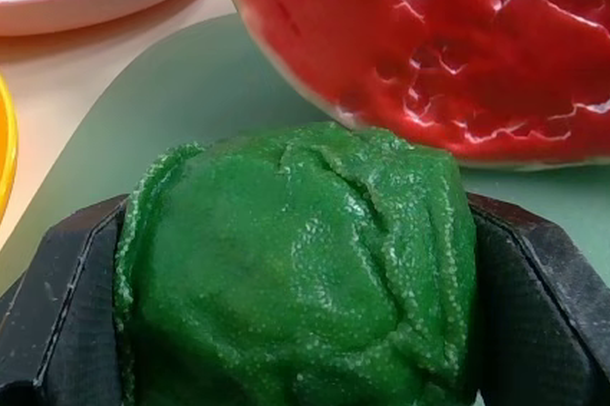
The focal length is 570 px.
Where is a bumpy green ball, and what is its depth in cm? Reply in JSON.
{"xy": [297, 294], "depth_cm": 7.2}
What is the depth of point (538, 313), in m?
0.068
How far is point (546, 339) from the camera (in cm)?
6.7
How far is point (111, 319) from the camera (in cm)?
7.9
